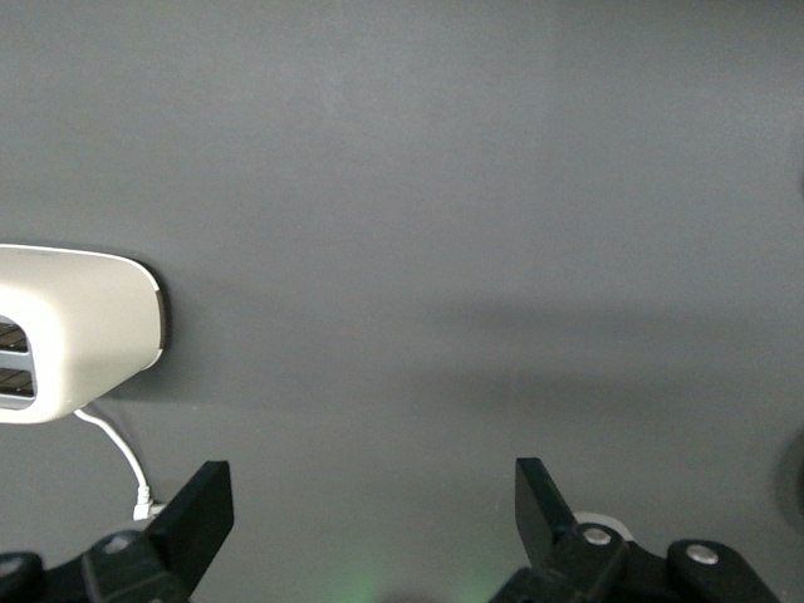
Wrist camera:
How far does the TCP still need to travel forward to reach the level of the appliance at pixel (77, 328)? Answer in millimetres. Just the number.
258
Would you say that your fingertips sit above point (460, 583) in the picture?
yes
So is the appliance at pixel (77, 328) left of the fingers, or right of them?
left
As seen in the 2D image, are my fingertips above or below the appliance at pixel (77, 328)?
below
